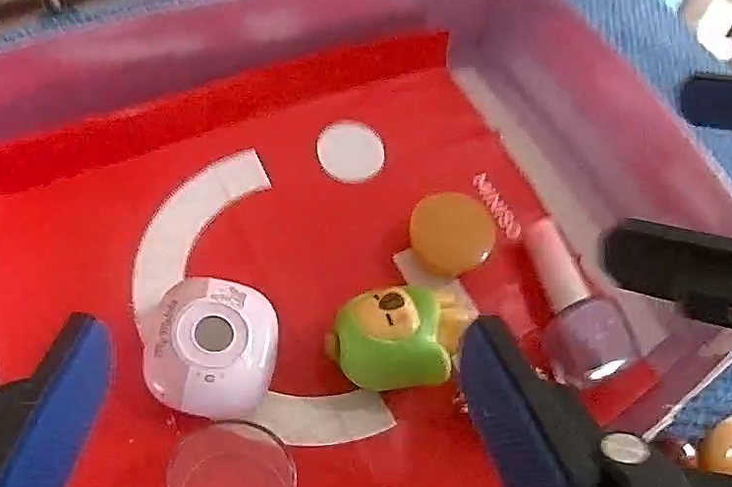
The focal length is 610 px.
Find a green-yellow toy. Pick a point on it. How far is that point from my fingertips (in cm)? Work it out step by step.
Where the fingertips would meet: pixel (279, 326), depth ~ 13.1 cm
Green-yellow toy: pixel (398, 336), depth ~ 19.9 cm
Forward = object depth - fingertip depth = 19.9 - 13.1 = 6.8 cm
Right of the fingertips ~ 4.0 cm
Down from the fingertips ~ 2.3 cm
Total distance = sqrt(forward**2 + right**2 + down**2) = sqrt(6.8**2 + 4.0**2 + 2.3**2) = 8.2 cm
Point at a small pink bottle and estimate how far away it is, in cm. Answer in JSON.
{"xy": [590, 340], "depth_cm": 21.8}
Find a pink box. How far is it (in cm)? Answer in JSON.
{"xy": [606, 154], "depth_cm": 28.0}
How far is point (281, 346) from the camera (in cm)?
22.9
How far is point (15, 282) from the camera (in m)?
0.229
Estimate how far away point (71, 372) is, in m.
0.095
